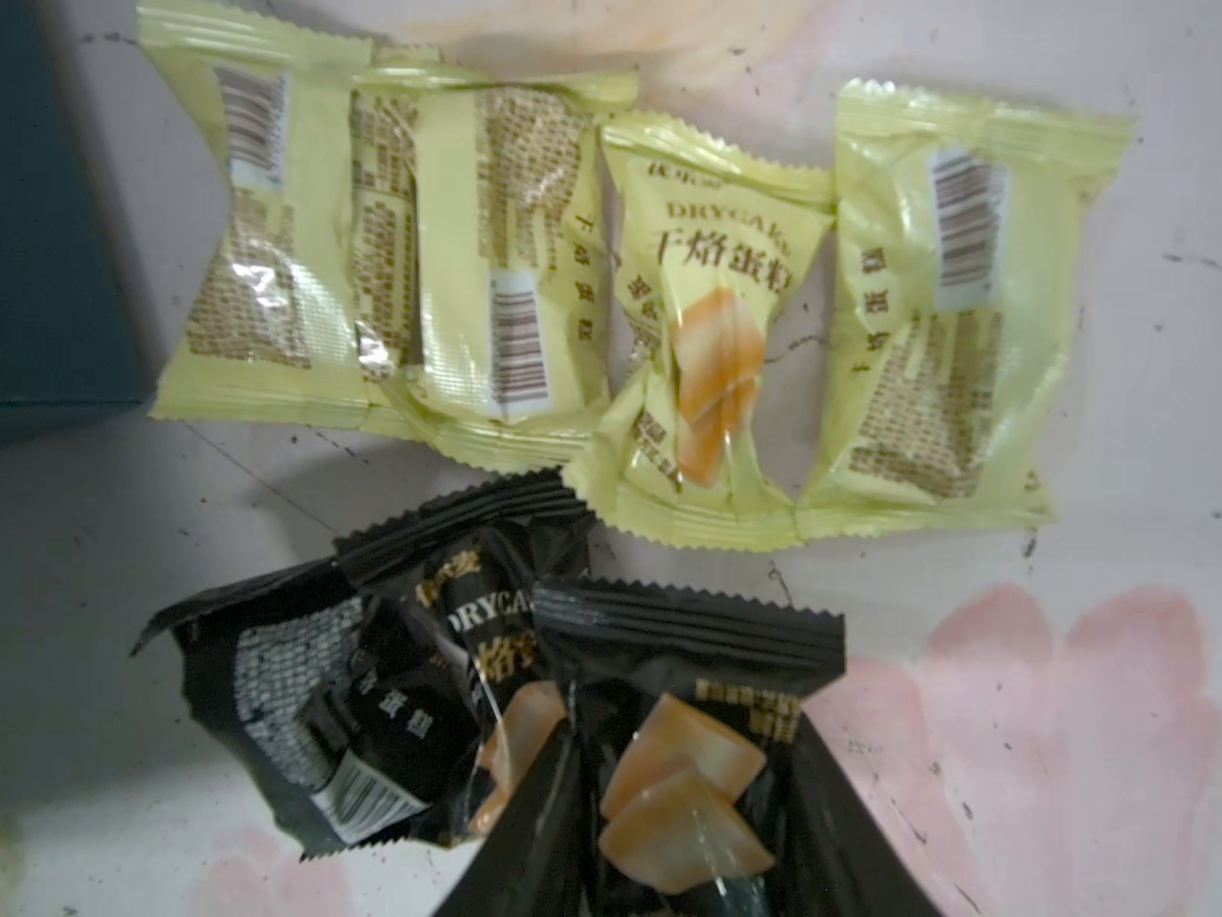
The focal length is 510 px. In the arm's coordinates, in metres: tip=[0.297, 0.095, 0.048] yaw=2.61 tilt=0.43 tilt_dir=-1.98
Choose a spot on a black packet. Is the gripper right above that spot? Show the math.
Black packet: at (450, 562)
Where the gripper would land: (685, 659)
Gap right in the image ≈ -0.044 m
Gap up in the image ≈ 0.030 m
Image right, in the arm's axes = (cos(yaw), sin(yaw)) = (cos(2.61), sin(2.61)) = (-0.862, 0.507)
Image up, in the arm's axes = (-sin(yaw), cos(yaw)) = (-0.507, -0.862)
Move = gap right × image right + gap up × image up = -0.044 × (-0.862, 0.507) + 0.030 × (-0.507, -0.862) = (0.023, -0.048) m
New position = tip + move = (0.297, 0.095) + (0.023, -0.048) = (0.320, 0.047) m
Length of the move = √(0.023² + (-0.048)²) = 0.053 m
Lined up (within 0.02 m)? 0.053 ≥ 0.02, so no
